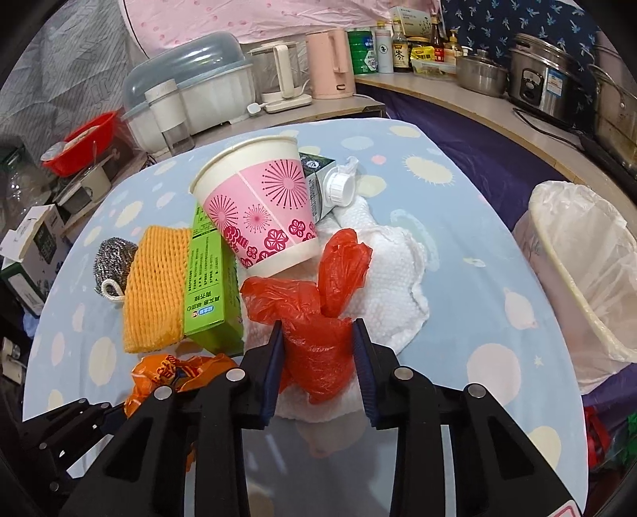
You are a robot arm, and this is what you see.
Q: Please report the distance between the lens and the surface at (217, 386). Reply in plain English.
A: About 7.0 cm.
Q: Relative to the camera, is the surface at (259, 222) nearer than the surface at (364, 234)? (Y/N)
A: Y
Q: Q: distance between the surface at (217, 386) and the surface at (350, 364)? Reply in plain English.
A: It's about 6.9 cm.
Q: Where along the depth axis is the surface at (456, 273), counting from the camera? Reply in plain English.
A: Roughly 17.5 cm from the viewpoint.
Q: what depth is the surface at (424, 291) at
Reply in plain English.
A: The depth is 16.8 cm.
Q: What margin of depth does the surface at (174, 184) have over the surface at (350, 364)? Reply in plain English.
A: About 21.0 cm further away.
Q: how far away is the surface at (364, 234) from the surface at (259, 222)
Reply in plain English.
A: Just about 7.7 cm.
